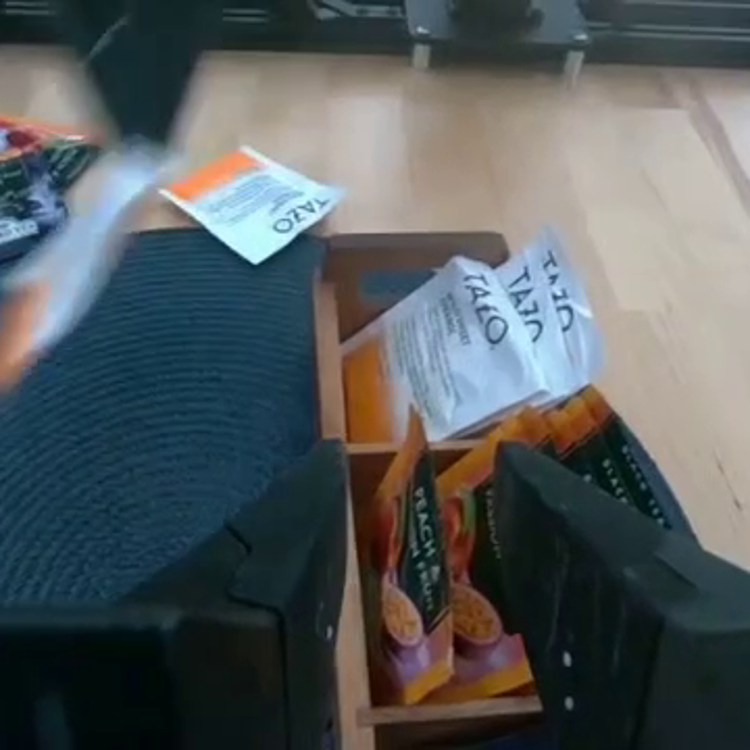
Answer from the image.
up or down, gripper frame, gripper line to the wooden tray at (382, 263), how far
Reply in plain English.

Looking through the wrist camera, the vertical separation between the gripper's forward line and the wooden tray at (382, 263) is 0.005 m up.

Ignoring left-right and up-down, how far ahead of the fingers along the approach axis is the wooden tray at (382, 263)? Reply in plain English.

Looking down the gripper's axis, the fingertips are behind the wooden tray at (382, 263) by 0.162 m.

Sideways adjustment for the wooden tray at (382, 263)? Reply in plain English.

To line the gripper up with the wooden tray at (382, 263), it needs to move 0.002 m left.

